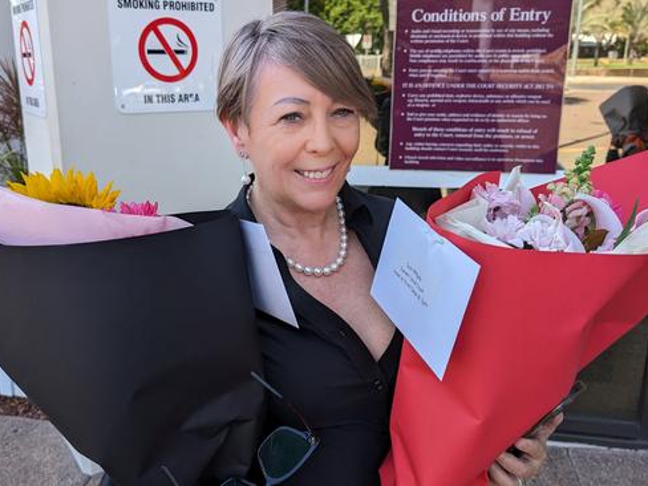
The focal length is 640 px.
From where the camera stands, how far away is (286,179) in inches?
54.3

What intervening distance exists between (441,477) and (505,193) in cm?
52

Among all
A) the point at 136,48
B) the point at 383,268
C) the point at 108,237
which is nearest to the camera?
the point at 108,237

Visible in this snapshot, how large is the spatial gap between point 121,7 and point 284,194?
1719 mm

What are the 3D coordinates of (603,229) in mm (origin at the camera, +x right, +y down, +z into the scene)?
(466, -23, 1082)

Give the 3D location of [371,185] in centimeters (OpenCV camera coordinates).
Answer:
(26, -32, 358)

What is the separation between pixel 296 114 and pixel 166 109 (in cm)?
176

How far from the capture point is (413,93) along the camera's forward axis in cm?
342

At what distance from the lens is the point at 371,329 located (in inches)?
58.3

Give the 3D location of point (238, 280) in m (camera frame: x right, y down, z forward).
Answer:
(-0.14, 0.06, 1.04)

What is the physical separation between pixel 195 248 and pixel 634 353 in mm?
3240

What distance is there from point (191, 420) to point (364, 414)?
0.50 metres

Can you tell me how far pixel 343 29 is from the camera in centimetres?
346

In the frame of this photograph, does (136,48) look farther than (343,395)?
Yes

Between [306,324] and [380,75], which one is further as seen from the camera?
[380,75]

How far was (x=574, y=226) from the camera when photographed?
42.8 inches

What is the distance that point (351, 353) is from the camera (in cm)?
139

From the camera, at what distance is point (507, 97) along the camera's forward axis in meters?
3.32

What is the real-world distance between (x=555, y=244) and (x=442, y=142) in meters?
2.55

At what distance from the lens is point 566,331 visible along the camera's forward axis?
0.97 metres

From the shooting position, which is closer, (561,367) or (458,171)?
(561,367)

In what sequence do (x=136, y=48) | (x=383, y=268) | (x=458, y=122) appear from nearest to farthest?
1. (x=383, y=268)
2. (x=136, y=48)
3. (x=458, y=122)

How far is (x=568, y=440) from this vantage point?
3.68 m
